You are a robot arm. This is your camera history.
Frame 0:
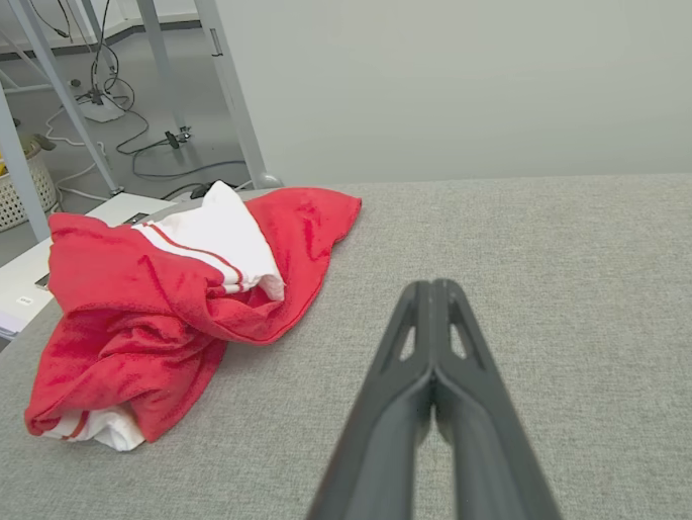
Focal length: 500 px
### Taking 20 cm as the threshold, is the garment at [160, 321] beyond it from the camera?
Yep

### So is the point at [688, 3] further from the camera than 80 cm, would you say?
Nope

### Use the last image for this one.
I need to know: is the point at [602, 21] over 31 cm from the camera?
Yep

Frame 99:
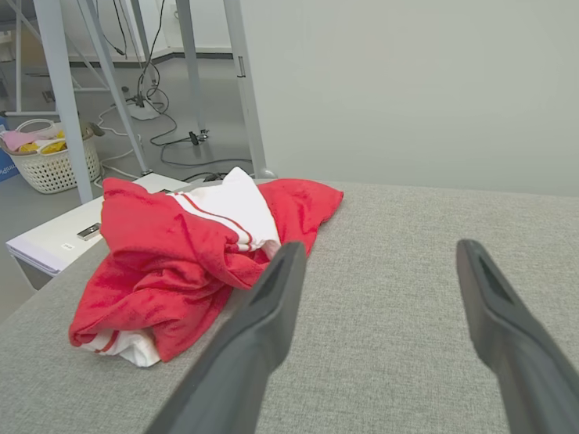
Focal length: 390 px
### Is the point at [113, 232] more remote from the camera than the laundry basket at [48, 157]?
Nope

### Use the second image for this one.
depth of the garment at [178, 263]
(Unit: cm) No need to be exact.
26 cm

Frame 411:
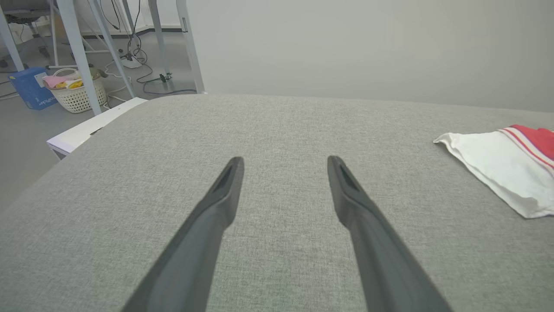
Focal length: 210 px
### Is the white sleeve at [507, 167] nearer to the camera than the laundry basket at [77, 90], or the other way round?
The white sleeve

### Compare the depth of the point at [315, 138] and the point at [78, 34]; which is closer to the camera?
The point at [315, 138]

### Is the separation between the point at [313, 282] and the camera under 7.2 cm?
Nope

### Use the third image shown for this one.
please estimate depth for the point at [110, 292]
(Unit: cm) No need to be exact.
15 cm

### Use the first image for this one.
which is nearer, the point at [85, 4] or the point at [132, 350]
The point at [132, 350]

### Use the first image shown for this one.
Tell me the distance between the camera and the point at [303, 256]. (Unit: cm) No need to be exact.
35 cm

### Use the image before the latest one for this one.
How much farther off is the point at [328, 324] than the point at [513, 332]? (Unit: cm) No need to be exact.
20 cm

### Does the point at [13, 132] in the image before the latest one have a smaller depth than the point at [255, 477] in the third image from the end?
Nope

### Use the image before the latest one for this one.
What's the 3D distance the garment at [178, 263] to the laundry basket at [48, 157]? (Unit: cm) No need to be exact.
118 cm

